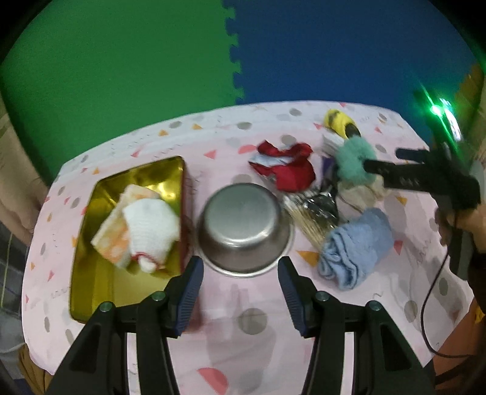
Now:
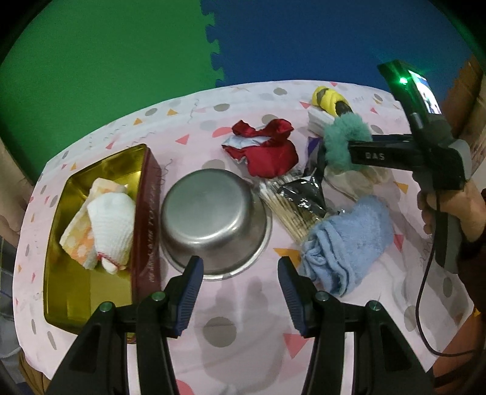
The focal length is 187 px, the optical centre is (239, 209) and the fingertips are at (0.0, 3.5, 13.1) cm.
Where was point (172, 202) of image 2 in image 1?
[213, 210]
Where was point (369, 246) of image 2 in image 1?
[373, 248]
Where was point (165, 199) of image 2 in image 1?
[205, 206]
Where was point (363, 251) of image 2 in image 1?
[368, 252]
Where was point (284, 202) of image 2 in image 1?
[305, 212]
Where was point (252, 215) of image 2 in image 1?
[281, 223]
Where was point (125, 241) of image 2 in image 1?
[165, 242]
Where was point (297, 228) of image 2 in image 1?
[315, 234]
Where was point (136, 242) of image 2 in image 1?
[179, 243]
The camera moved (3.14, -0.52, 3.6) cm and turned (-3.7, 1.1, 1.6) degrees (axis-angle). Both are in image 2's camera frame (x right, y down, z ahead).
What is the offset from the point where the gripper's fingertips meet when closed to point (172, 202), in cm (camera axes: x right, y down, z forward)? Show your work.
Same point in image 1: (213, 210)
Lens distortion: too large to triangulate
Depth by eye ≈ 17.3 cm
Right of the camera ≈ -6.5 cm
Down from the camera ≈ -0.7 cm
From the fingertips = (right, down, depth) - fingertips = (-6.5, -0.7, 17.3) - (0.0, 3.5, 13.1) = (-6.5, -4.2, 4.2) cm
Between the fingers? no
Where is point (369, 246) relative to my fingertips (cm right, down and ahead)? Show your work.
Same point in image 1: (373, 248)
Lens distortion: too large to triangulate
Depth by eye ≈ 14.4 cm
Right of the camera ≈ 12.3 cm
Down from the camera ≈ 3.5 cm
From the fingertips = (right, down, depth) - fingertips = (12.3, 3.5, 14.4) - (0.0, 3.5, 13.1) = (12.3, 0.0, 1.3) cm
Between the fingers? no
